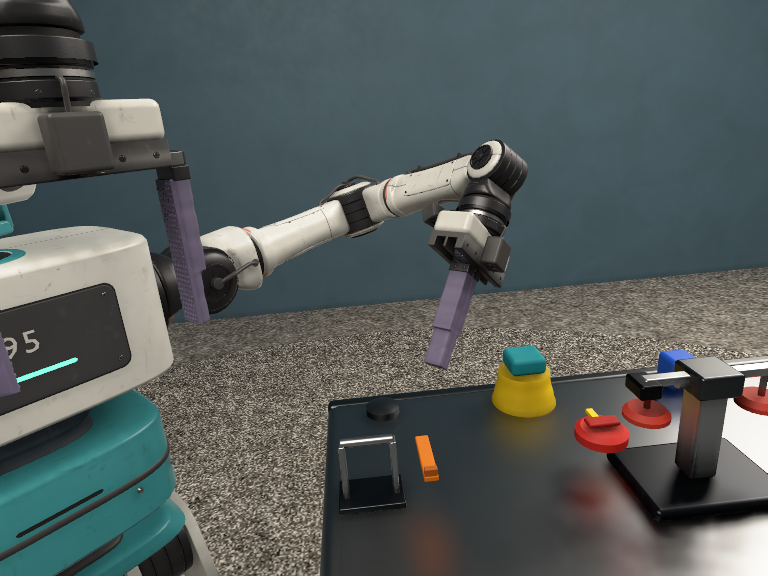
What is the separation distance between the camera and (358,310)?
3793 millimetres

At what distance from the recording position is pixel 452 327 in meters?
0.61

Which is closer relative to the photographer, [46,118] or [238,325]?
[46,118]

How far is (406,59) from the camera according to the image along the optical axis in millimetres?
3373

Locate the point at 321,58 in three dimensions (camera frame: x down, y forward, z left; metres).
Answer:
(-1.504, 3.333, 0.409)

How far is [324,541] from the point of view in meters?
0.64

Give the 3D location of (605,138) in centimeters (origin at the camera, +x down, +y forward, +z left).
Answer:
(-106.7, 363.2, -158.1)

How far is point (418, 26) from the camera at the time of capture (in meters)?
3.32

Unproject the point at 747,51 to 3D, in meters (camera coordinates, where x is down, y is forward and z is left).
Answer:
(-1.636, 3.519, -2.514)

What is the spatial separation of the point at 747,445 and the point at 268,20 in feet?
11.17

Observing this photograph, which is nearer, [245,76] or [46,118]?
[46,118]

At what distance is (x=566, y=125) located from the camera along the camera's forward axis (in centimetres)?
358.3

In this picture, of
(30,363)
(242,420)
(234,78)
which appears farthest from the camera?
(234,78)

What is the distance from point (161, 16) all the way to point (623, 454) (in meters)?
3.59

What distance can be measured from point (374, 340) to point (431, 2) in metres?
2.21

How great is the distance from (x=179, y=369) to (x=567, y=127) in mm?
3048

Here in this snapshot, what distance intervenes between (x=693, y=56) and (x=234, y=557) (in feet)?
13.28

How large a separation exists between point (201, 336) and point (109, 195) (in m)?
1.16

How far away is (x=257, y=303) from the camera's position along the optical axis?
12.535 ft

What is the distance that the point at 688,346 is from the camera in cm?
286.4

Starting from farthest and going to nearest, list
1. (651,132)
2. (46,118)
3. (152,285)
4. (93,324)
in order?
(651,132) > (152,285) > (93,324) > (46,118)

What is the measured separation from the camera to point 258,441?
2301 mm

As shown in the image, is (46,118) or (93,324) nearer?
(46,118)
